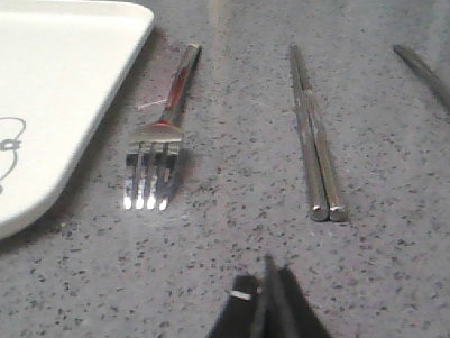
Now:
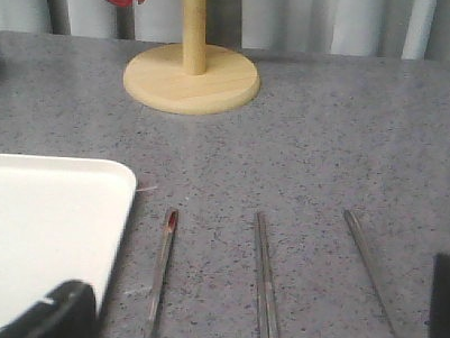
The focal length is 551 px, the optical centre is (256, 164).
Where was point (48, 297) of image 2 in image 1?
on the gripper
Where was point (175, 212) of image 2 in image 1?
[198, 46]
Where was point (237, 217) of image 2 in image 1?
[269, 50]
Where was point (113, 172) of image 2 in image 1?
[128, 10]
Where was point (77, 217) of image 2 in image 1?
[88, 47]
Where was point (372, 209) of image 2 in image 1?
[425, 44]
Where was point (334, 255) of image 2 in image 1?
[385, 76]
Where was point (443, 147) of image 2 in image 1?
out of view
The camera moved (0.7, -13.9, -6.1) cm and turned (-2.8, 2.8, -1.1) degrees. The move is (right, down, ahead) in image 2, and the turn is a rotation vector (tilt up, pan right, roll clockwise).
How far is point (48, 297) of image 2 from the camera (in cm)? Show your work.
Same point in image 1: it moves with the camera, so can't triangulate
Depth ~ 10.5 cm
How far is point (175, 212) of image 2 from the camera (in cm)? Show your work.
Same point in image 1: (198, 46)
Lens distortion: small
With the camera's turn undone = (198, 46) rotated by (2.8, -2.8, 1.1) degrees = (172, 15)
Parallax in y = 15 - 212 = -197 px
Pixels from centre = 15 - 164 = -149 px
Depth = (focal length * move down - pixels from centre * move ahead) / parallax = (551 * (-13.9) - (-149) * (-6.1)) / (-197) = (-7658.9 - 908.9) / (-197) = -8567.8 / (-197) = 43.5 cm
